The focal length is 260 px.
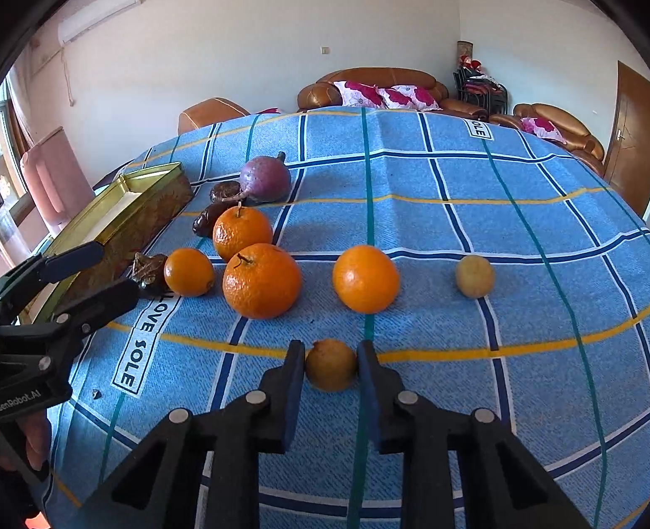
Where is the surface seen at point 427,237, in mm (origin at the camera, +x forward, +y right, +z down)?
(192, 80, -22)

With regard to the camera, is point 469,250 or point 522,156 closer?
point 469,250

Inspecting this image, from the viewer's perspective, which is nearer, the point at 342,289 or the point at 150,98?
the point at 342,289

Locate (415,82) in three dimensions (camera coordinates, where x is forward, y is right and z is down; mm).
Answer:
(2369, 1057, -2199)

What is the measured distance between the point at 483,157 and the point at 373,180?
0.14 meters

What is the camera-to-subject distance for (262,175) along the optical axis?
228 millimetres

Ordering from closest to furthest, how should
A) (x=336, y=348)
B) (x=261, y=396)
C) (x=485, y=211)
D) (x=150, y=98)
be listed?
(x=261, y=396) → (x=336, y=348) → (x=485, y=211) → (x=150, y=98)

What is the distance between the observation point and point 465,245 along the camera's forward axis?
18.0 centimetres

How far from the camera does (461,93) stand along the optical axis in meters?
2.69

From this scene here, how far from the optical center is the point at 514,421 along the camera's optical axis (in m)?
0.09

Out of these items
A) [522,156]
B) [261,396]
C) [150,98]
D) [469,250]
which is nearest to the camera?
[261,396]

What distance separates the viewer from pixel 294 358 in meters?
0.10

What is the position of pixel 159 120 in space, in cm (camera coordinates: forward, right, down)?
(171.5, -150.2, -134.4)

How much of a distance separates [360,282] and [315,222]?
10.1cm

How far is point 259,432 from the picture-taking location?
6.1cm

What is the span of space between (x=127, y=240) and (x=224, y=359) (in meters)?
0.19

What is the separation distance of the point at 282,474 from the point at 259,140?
35.5cm

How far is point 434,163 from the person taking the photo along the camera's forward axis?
0.845 feet

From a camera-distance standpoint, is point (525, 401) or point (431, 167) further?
point (431, 167)

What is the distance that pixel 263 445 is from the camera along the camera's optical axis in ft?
0.19

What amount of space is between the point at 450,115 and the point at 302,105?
5.118ft

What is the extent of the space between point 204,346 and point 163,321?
0.05 m

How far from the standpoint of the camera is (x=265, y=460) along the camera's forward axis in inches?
3.63
